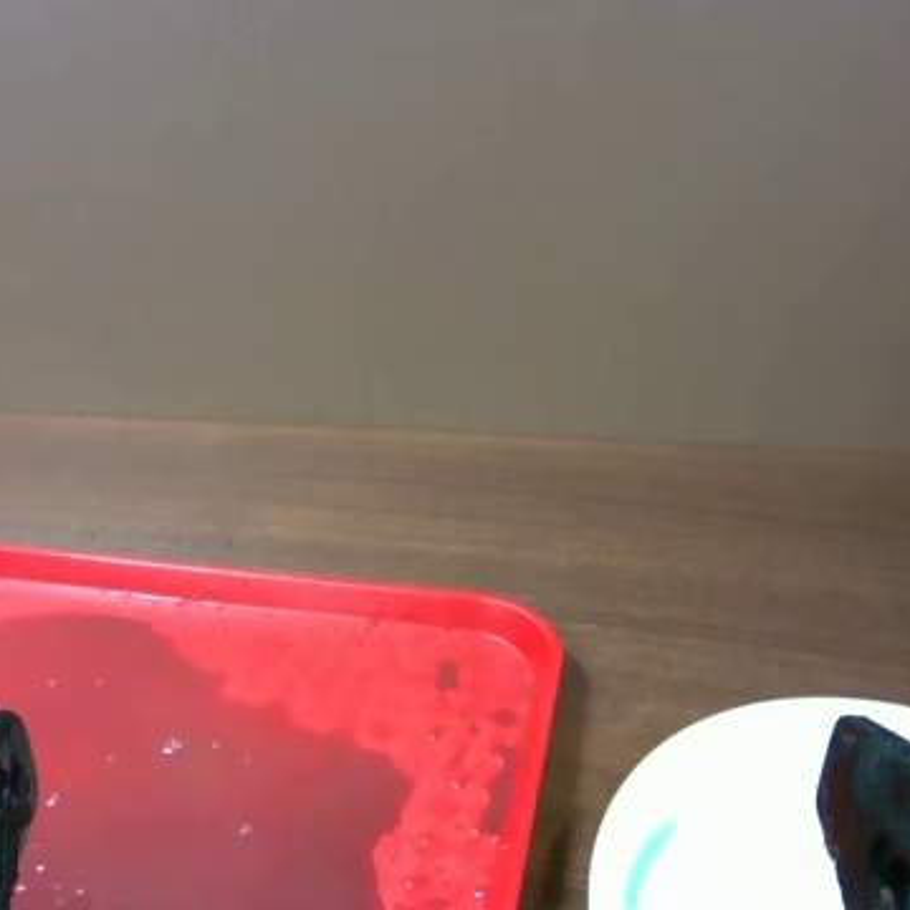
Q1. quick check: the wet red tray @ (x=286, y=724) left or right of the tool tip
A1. left

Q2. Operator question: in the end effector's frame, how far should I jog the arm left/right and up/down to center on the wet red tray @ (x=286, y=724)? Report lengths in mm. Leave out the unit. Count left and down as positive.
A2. 63, 189

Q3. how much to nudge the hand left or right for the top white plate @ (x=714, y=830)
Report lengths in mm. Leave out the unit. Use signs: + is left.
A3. -102

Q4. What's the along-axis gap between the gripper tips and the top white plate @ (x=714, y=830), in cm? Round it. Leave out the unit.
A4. 14

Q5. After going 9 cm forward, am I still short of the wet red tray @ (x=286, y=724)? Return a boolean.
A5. True

